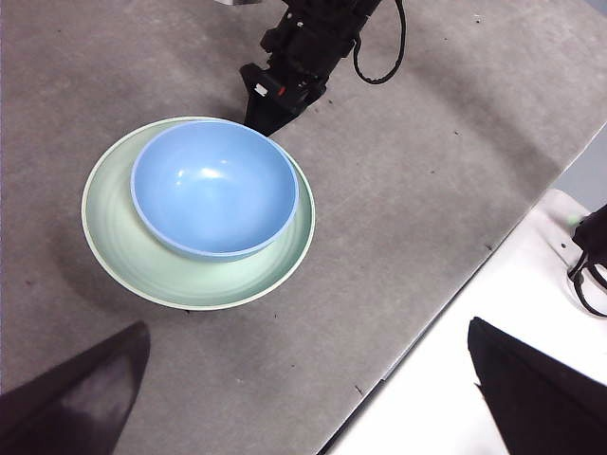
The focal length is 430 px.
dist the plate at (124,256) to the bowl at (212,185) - 10 cm
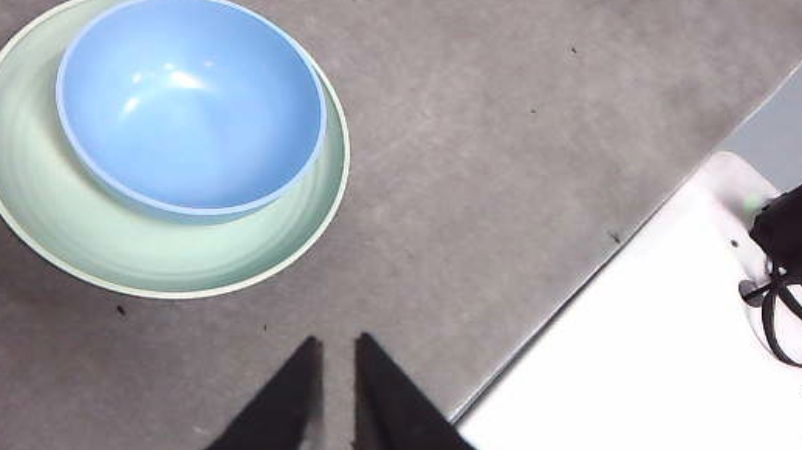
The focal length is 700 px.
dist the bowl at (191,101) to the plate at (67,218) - 10 cm
